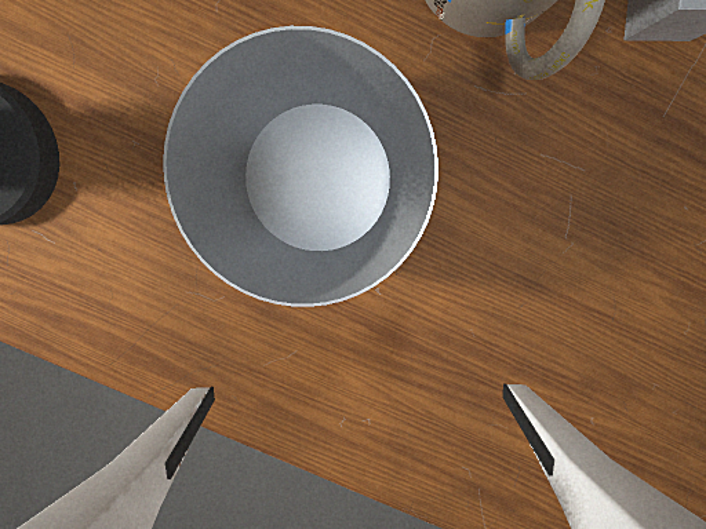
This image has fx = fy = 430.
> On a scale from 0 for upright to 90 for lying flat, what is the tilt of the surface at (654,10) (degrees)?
0°.
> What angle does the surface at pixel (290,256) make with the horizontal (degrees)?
72°.
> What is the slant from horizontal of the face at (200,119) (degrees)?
87°.
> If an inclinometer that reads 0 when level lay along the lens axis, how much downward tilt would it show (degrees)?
80°.
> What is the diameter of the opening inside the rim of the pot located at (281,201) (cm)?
11.5 cm.
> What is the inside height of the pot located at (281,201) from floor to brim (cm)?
8.3 cm.
